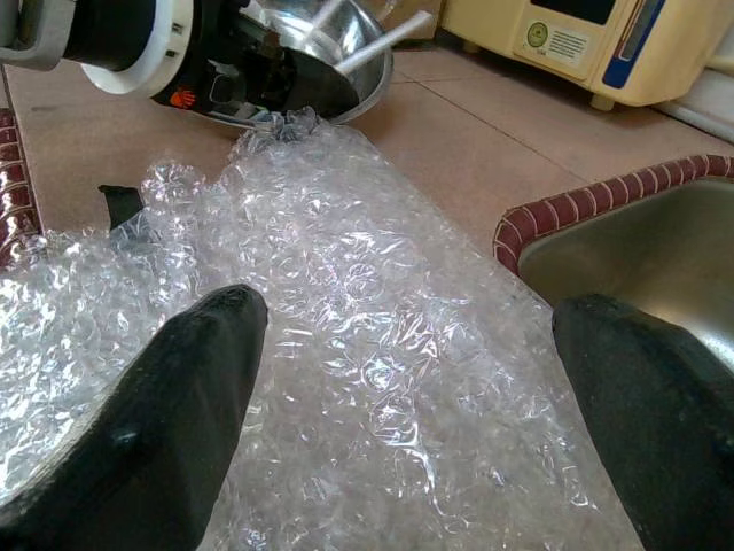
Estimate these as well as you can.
What's the camera depth reading for the surface at (227, 432)? (Unit: centimeters) Digits only.
7.4
Along the viewing direction, how far away is the surface at (28, 355)? (Unit: centimeters) Digits only.
10.3
So how far is the surface at (309, 251) from the surface at (465, 488)? (Unit: centimeters) Digits only.
7.3
what's the real distance the surface at (28, 355) to the surface at (552, 510)
(Unit: centimeters) Digits only.
11.7
